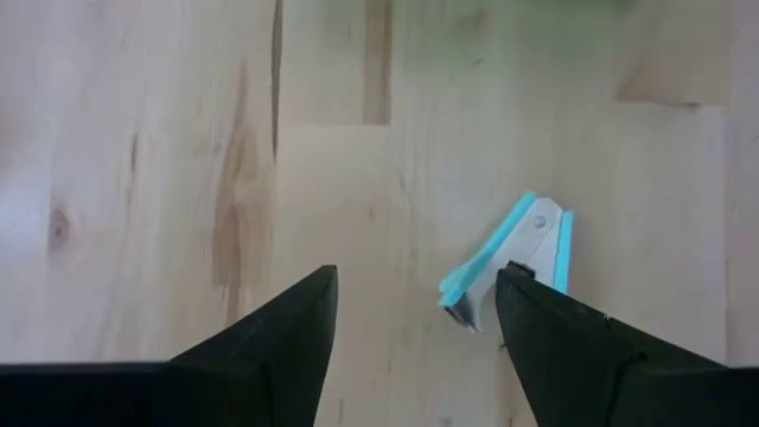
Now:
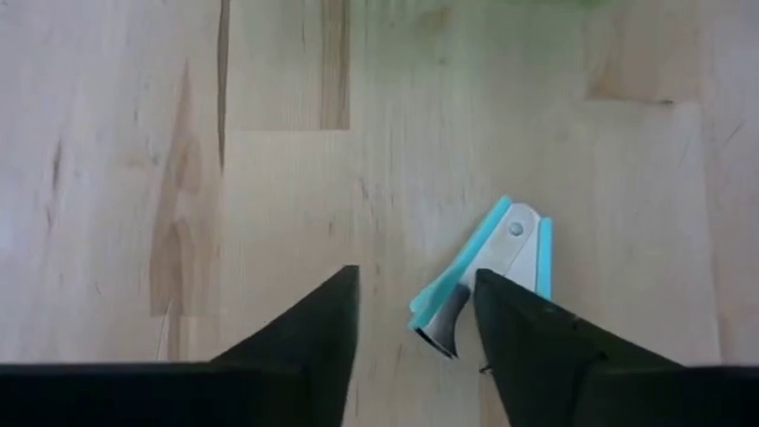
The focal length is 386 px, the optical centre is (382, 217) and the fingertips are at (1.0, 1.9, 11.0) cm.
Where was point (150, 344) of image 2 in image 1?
[213, 312]
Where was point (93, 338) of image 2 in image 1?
[162, 304]
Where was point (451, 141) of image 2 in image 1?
[479, 137]
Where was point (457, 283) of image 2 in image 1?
[483, 268]
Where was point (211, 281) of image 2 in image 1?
[262, 259]
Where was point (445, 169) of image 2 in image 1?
[473, 163]
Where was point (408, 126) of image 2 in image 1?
[440, 122]
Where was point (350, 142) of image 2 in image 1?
[390, 136]
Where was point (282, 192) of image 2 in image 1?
[324, 181]
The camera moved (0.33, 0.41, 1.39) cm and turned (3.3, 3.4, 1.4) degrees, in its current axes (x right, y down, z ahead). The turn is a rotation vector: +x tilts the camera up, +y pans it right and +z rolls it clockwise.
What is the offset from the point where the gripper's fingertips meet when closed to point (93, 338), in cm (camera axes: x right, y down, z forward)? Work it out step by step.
In image 1: (162, 304)
Lens distortion: small
Without the rotation = (162, 304) rotated by (-3.3, -3.4, -1.4) degrees = (129, 337)
Disparity in x = 129 - 93 = 36 px
Pixels from centre = 129 - 382 = -253 px
Depth = (focal length × move right - pixels from centre × move ahead) / disparity = (386 × 0.33 - (-253) × 1.39) / 36 = (127.38 - (-351.67)) / 36 = 479.05 / 36 = 13.3 cm
Right of the camera = (x - centre x) × depth / focal length = (93 - 382) × 13.3 / 386 = -10.0 cm
Down from the camera = (y - centre y) × depth / focal length = (338 - 217) × 13.3 / 386 = 4.2 cm
From the fingertips = (right, down, depth) - fingertips = (-10.0, 4.2, 13.3) - (1.0, 1.9, 11.0) = (-11.0, 2.3, 2.3) cm
Between the fingers? no
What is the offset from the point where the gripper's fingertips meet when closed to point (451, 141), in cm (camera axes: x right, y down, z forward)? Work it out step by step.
In image 1: (479, 137)
Lens distortion: small
Without the rotation = (479, 137) rotated by (-3.3, -3.4, -1.4) degrees = (452, 159)
Disparity in y = 159 - 141 = 18 px
Pixels from centre = 159 - 217 = -58 px
Depth = (focal length × move down - pixels from centre × move ahead) / disparity = (386 × 0.41 - (-58) × 1.39) / 18 = (158.26 - (-80.62)) / 18 = 238.88 / 18 = 13.3 cm
Right of the camera = (x - centre x) × depth / focal length = (451 - 382) × 13.3 / 386 = 2.4 cm
Down from the camera = (y - centre y) × depth / focal length = (141 - 217) × 13.3 / 386 = -2.6 cm
From the fingertips = (right, down, depth) - fingertips = (2.4, -2.6, 13.3) - (1.0, 1.9, 11.0) = (1.4, -4.5, 2.3) cm
Between the fingers? no
